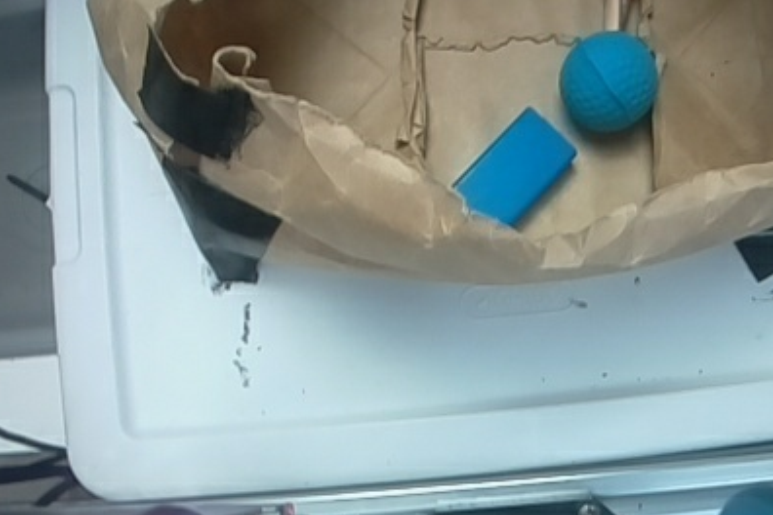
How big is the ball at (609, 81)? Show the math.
Real span ≈ 3.9 cm
Edge pixels: (609, 32), (609, 131)
Span in pixels = 131 - 32 = 99 px
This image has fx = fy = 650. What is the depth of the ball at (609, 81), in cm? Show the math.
Distance = focal length * real span / span in pixels = 650 * 3.9 / 99 = 25.6 cm
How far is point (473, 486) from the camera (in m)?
0.276
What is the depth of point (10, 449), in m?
0.289
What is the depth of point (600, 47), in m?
0.252
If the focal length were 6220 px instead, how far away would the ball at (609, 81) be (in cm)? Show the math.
Distance = focal length * real span / span in pixels = 6220 * 3.9 / 99 = 245.0 cm
